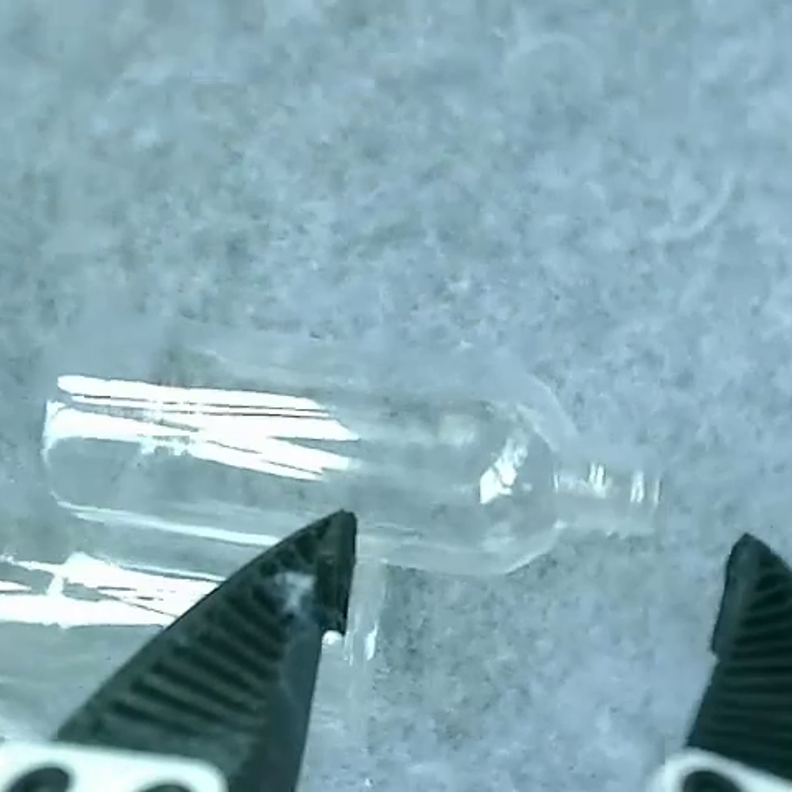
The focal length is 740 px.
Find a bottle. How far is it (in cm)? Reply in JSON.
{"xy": [190, 428], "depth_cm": 17.2}
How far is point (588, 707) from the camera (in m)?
0.181
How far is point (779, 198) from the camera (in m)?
0.144
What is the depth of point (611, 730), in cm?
18.2
